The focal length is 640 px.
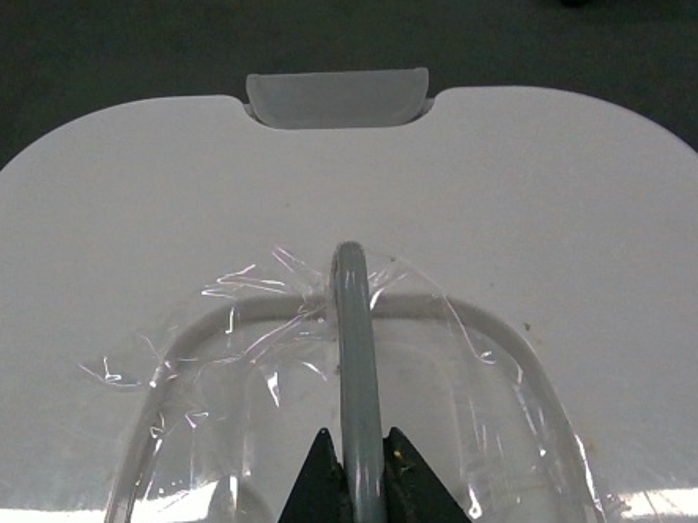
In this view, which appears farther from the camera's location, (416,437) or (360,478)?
(416,437)

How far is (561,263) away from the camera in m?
0.175

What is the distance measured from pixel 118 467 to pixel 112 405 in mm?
25

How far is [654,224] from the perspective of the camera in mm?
185

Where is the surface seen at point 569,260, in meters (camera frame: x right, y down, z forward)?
(0.059, 0.000, 0.176)

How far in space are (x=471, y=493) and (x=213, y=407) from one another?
0.059 m

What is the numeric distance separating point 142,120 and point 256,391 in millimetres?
114

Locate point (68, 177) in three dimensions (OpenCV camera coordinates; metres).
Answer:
(-0.085, -0.026, 0.190)

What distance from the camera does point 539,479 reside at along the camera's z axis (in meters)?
0.124

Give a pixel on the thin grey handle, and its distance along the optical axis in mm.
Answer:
[352, 334], 121 mm

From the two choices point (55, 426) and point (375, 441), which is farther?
point (55, 426)

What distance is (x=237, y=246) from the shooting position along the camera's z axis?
17.7cm

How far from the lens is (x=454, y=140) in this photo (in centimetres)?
20.9

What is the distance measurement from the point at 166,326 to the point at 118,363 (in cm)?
1.4

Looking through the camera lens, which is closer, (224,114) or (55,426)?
(55,426)

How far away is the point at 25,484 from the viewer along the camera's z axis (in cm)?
12.5

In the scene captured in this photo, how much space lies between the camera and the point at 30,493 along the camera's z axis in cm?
12.3

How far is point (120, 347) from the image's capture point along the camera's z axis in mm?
138
